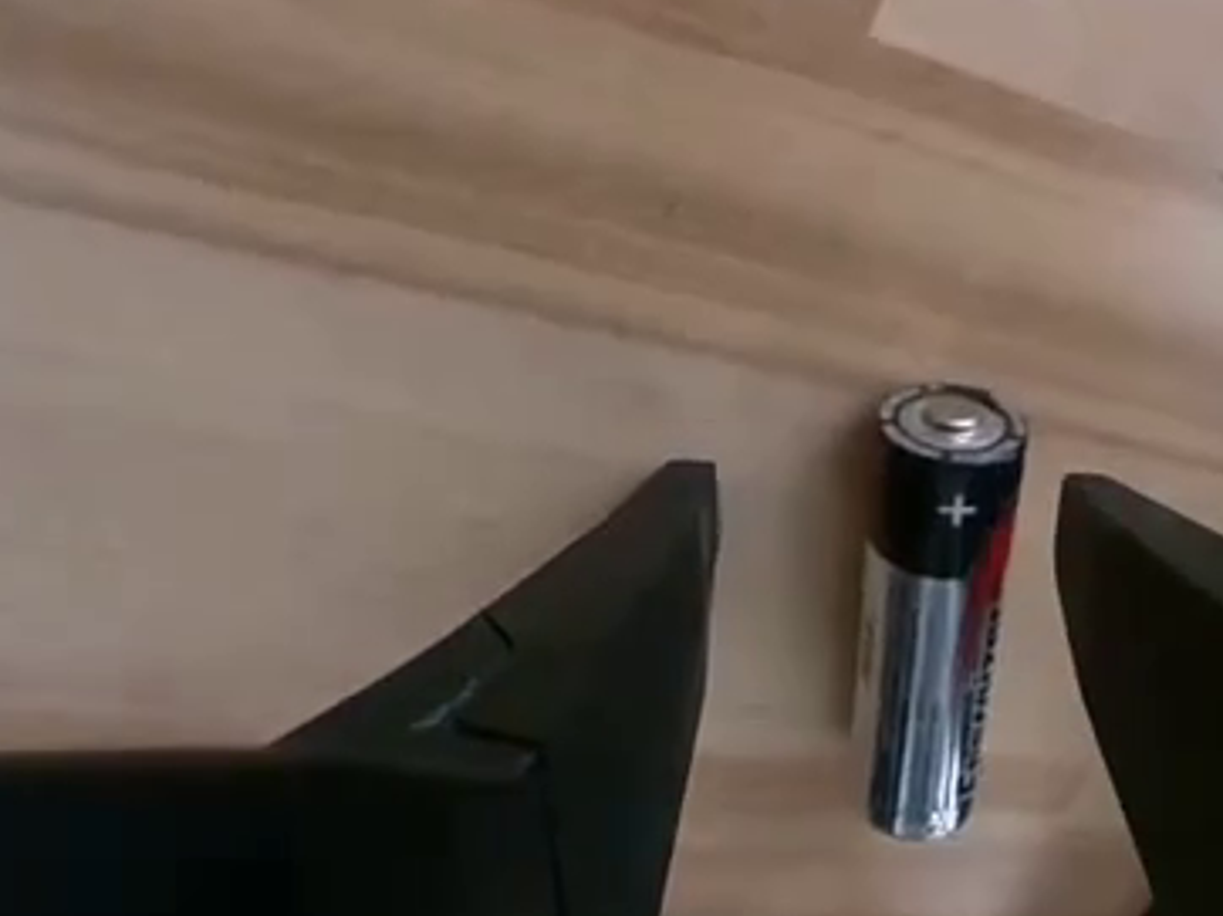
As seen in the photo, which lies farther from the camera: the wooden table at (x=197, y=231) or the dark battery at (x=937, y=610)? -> Farther: the dark battery
